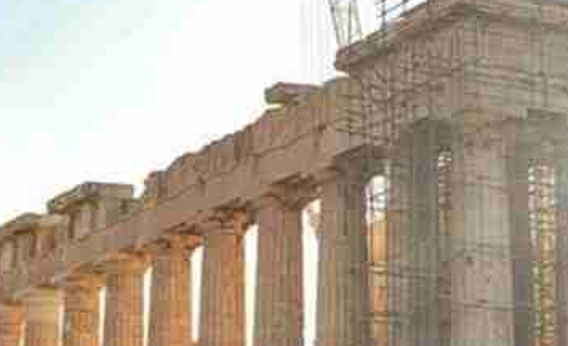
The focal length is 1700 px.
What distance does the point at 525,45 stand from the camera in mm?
30398

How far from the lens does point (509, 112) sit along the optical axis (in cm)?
2984

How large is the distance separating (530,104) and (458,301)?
152 inches

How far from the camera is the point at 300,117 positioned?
34270mm

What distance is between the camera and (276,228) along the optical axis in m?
35.2

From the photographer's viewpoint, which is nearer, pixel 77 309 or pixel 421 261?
pixel 421 261

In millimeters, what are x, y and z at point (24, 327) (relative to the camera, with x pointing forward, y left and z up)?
(46639, 7136, -4246)

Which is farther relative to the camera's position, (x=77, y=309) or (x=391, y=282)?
(x=77, y=309)

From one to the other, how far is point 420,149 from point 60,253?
16.3 meters

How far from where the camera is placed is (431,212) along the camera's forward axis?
30602 millimetres

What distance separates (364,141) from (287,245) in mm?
4295

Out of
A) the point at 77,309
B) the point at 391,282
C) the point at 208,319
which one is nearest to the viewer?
the point at 391,282

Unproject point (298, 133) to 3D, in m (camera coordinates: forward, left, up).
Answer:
(34.28, -0.29, 0.78)

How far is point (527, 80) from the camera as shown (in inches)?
1188

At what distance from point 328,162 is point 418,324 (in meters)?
4.09

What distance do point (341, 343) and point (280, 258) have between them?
327cm

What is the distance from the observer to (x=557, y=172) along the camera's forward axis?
31579mm

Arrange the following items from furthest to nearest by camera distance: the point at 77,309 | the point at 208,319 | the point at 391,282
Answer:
the point at 77,309 → the point at 208,319 → the point at 391,282

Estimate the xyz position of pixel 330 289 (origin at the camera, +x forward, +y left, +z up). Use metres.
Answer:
(32.68, -0.89, -2.23)

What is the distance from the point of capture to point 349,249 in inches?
1286

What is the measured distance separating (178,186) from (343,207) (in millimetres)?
6993

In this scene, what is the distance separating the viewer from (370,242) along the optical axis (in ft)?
108

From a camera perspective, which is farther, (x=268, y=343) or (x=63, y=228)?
(x=63, y=228)
